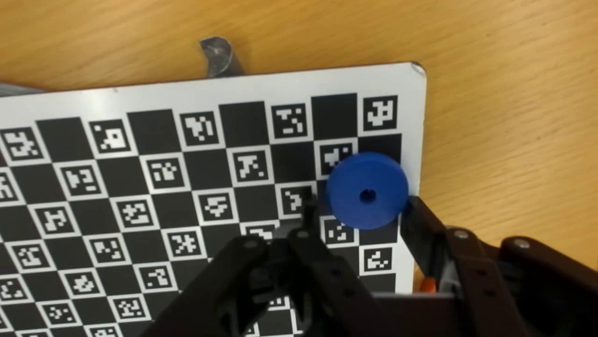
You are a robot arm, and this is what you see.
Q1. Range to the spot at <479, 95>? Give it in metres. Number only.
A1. 0.168

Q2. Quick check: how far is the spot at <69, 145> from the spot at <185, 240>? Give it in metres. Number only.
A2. 0.069

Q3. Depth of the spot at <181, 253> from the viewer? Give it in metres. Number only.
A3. 0.179

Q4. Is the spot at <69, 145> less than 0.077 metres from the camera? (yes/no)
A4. no

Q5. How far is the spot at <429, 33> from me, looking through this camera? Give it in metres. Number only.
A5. 0.158

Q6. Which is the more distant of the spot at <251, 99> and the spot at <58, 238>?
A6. spot at <58, 238>

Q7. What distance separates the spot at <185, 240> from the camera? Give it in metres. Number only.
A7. 0.176

